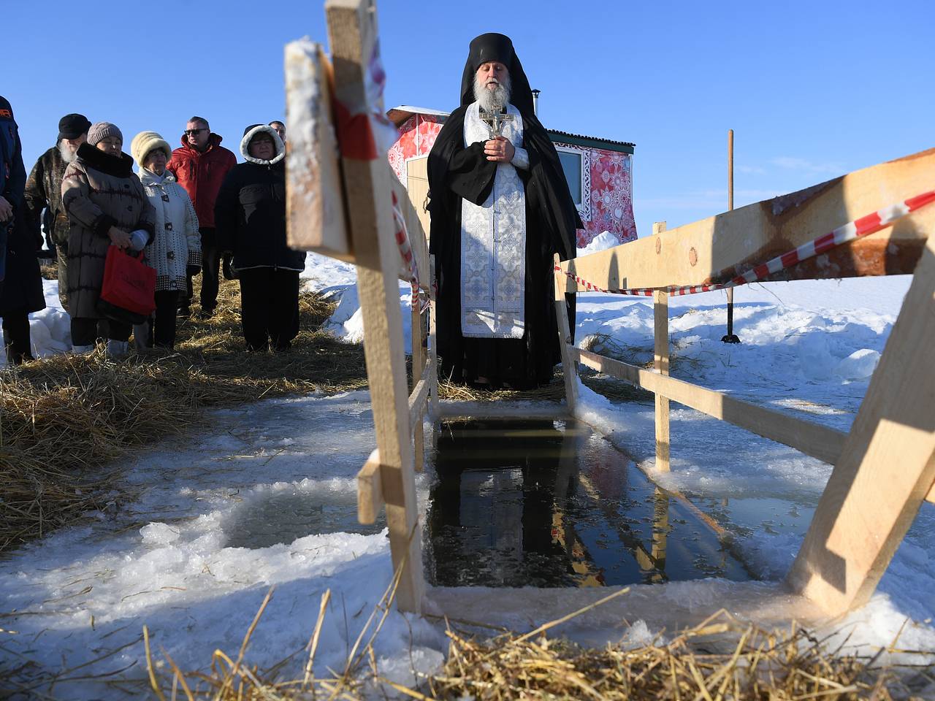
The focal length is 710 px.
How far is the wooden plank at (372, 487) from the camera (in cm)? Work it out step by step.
Edge pixels: (374, 449), (374, 523)
Physical size ≈ 12.8 cm
Apparent size = 523 - 449 = 74 px
Depth = focal length · physical size / apparent size = 710 · 12.8 / 74 = 122.8 cm
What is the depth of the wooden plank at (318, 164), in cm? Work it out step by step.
Edge pixels: (296, 40), (323, 255)
Physical size ≈ 28.7 cm
Apparent size = √((323 - 296)² + (255 - 40)²) = 217 px
Depth = focal length · physical size / apparent size = 710 · 28.7 / 217 = 93.9 cm
